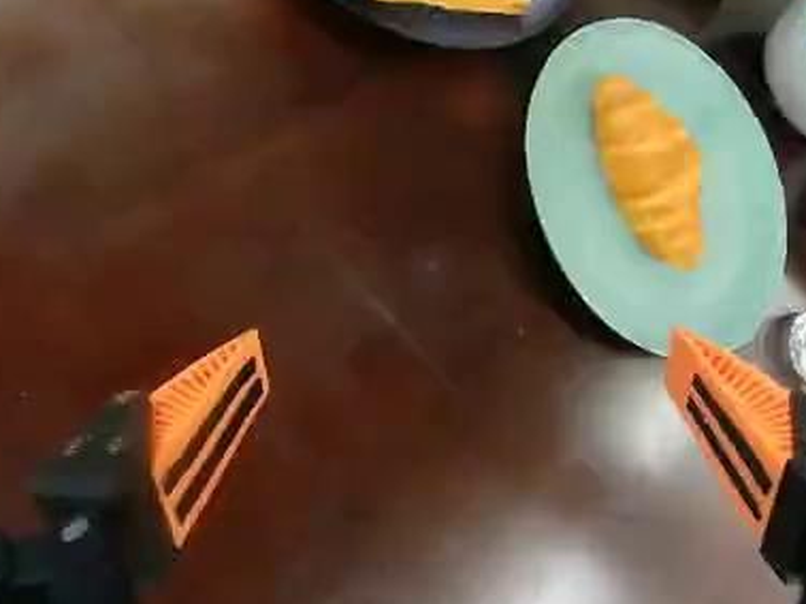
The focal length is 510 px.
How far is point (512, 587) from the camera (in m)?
0.275
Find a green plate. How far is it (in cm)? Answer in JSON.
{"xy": [638, 293], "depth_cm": 35.6}
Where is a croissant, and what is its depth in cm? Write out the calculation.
Location: (647, 150)
Edge pixels: (637, 85), (666, 260)
Span in the image = √((666 − 637)² + (260 − 85)²) = 177 px
Physical span ≈ 12.4 cm
Distance from the camera = focal length × physical span / span in the image = 510 × 12.4 / 177 = 35.7 cm
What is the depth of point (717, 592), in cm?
33.9
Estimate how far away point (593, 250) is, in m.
0.347
